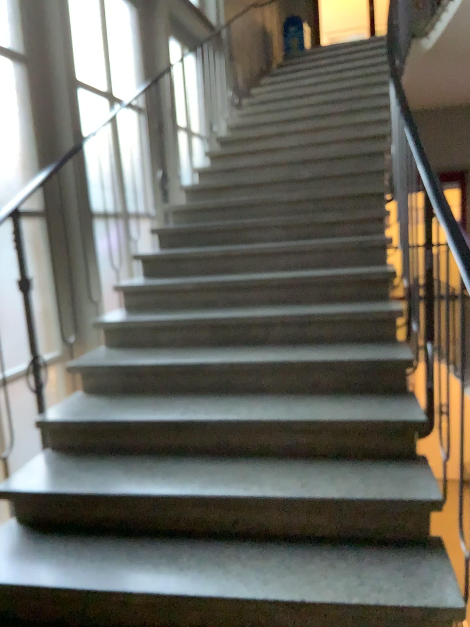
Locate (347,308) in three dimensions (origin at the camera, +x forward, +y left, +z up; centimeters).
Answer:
(271, -58, -1)

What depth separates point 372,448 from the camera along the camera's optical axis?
2.05 metres

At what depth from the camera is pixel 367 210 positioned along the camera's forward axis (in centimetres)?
332

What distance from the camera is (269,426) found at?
6.91 feet

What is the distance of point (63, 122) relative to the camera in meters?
3.23

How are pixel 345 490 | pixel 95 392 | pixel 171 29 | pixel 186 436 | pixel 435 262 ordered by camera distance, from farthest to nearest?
1. pixel 171 29
2. pixel 95 392
3. pixel 186 436
4. pixel 435 262
5. pixel 345 490

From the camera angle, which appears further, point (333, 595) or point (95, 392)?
point (95, 392)

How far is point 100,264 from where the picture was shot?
3.29 m

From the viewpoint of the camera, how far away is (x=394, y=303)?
8.60 ft

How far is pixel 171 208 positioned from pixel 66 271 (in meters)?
1.22

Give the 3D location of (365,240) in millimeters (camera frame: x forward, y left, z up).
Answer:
(3127, -767, 390)

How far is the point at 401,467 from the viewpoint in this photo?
6.35 ft

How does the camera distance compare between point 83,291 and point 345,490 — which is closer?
point 345,490

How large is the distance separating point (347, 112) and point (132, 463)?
375 cm

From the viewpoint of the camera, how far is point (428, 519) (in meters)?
1.77

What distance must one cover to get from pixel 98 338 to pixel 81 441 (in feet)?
3.41

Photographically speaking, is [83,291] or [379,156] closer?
[83,291]

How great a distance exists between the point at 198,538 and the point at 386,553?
63 cm

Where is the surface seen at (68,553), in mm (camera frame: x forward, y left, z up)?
(1816, 563, -841)

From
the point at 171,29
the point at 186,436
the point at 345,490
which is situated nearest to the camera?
the point at 345,490

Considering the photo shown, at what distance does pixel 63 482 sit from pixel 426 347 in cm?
147

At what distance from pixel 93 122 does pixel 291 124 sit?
2.17 meters

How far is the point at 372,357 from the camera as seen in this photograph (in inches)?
92.7
